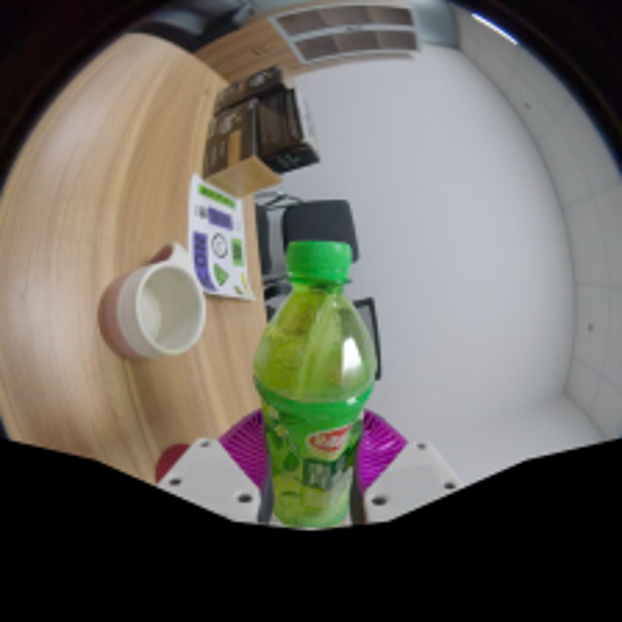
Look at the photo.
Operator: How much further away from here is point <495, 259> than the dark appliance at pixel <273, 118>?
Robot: 90.5 centimeters.
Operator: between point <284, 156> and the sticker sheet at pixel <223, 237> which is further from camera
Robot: The sticker sheet at pixel <223, 237>.
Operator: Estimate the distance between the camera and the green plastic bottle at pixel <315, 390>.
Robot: 8.6 centimeters.
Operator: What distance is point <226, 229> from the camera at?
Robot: 35.7 centimeters.
